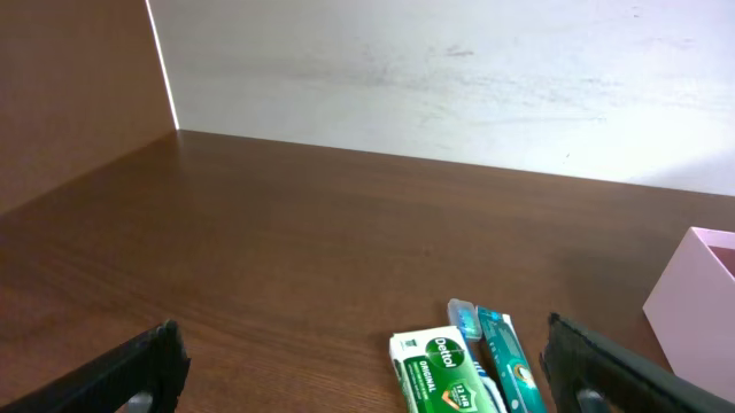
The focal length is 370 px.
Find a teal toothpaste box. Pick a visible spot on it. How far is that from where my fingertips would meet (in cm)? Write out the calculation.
Where the fingertips would meet: pixel (365, 339), depth ≈ 9.5 cm
Teal toothpaste box: pixel (519, 368), depth ≈ 26.3 cm
Forward = object depth − fingertip depth = 26.3 − 9.5 = 16.8 cm
Right of the fingertips ≈ 10.8 cm
Down from the fingertips ≈ 8.1 cm
Straight-line distance = √(forward² + right² + down²) = √(16.8² + 10.8² + 8.1²) = 21.6 cm
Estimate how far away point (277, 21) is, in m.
0.606
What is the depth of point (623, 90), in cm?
51.3
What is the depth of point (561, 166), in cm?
58.8
